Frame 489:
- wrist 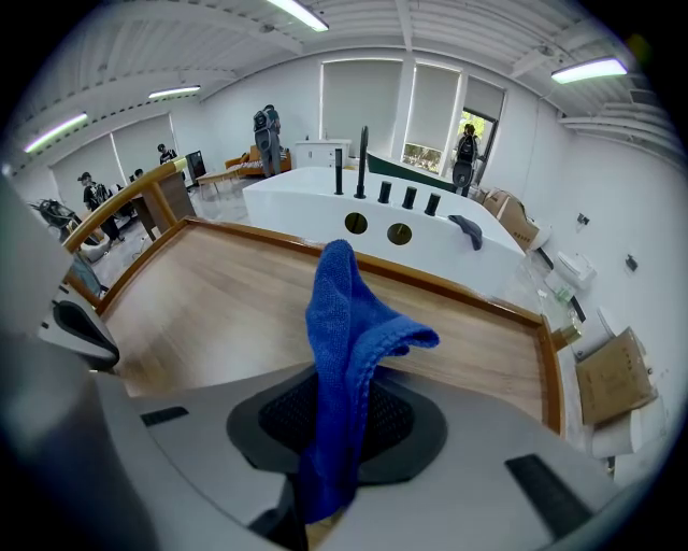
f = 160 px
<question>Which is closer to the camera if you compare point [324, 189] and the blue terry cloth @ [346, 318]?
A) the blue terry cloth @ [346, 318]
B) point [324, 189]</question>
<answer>A</answer>
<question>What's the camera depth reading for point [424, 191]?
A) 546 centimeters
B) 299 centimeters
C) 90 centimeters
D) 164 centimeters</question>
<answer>C</answer>
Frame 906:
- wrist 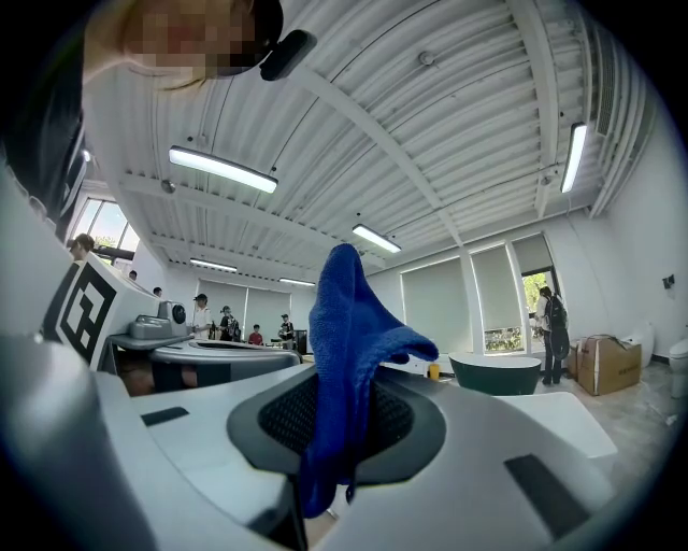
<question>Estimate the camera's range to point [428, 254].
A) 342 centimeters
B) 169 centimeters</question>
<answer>A</answer>
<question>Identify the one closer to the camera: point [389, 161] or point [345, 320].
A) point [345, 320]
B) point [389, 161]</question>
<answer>A</answer>
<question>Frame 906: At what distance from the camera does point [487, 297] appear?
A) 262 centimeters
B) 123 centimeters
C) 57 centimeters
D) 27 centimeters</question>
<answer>A</answer>
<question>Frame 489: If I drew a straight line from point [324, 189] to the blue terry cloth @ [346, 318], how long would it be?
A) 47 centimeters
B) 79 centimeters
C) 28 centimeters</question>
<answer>B</answer>
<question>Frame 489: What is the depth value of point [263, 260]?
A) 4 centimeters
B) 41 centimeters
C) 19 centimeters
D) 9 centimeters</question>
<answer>C</answer>
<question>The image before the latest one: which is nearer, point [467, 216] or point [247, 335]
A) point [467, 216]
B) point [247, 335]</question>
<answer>B</answer>
